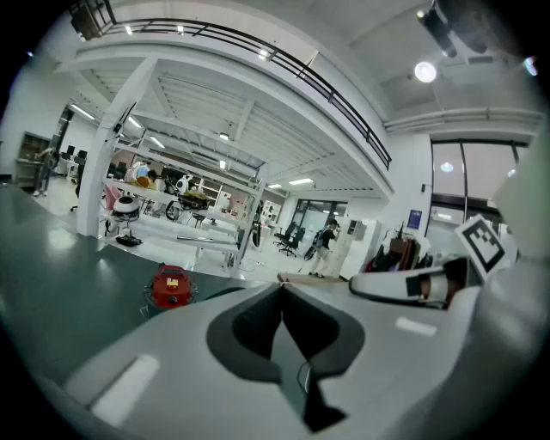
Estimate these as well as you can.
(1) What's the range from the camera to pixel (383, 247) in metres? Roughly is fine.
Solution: 2.4 m
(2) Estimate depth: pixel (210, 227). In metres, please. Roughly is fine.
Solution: 2.0 m
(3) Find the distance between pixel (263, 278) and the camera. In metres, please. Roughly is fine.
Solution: 2.4 m
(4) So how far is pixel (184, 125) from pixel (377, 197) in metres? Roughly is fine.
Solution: 4.6 m
